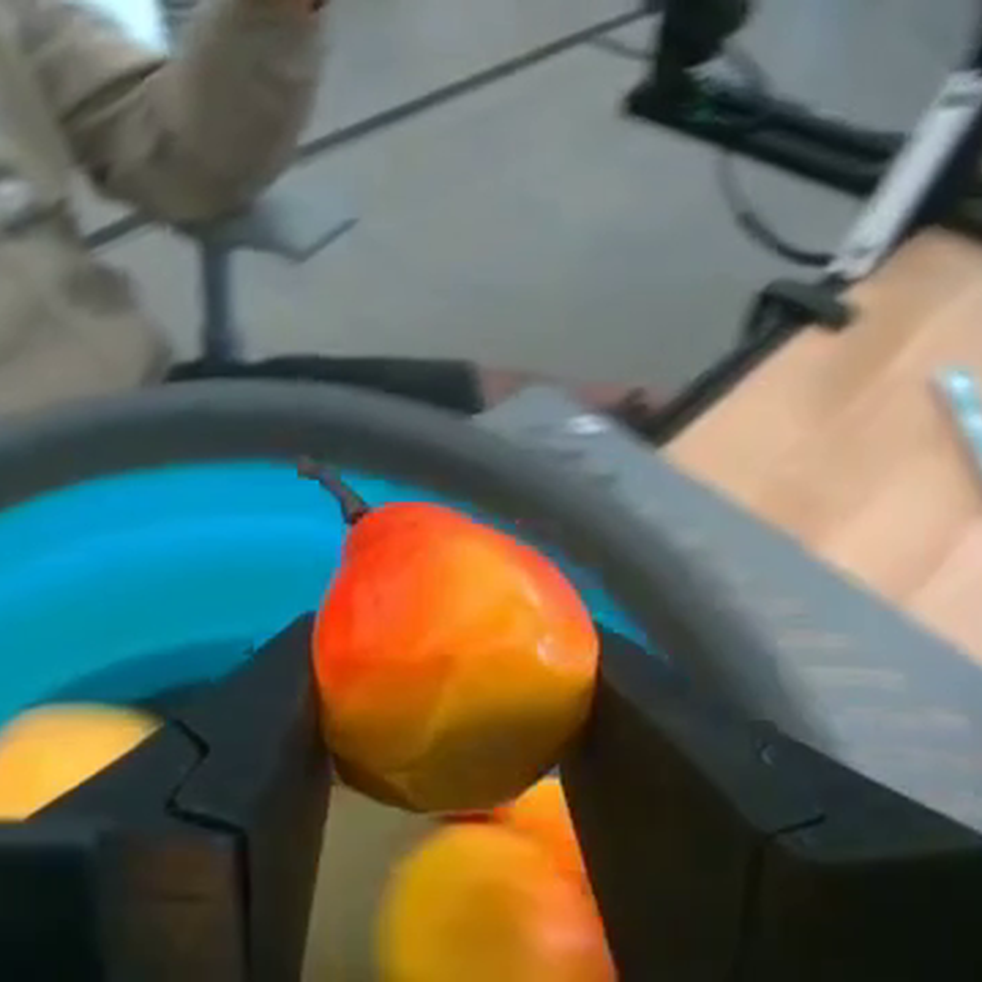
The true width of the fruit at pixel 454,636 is 0.028 meters.
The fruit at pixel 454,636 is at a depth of 0.084 meters.
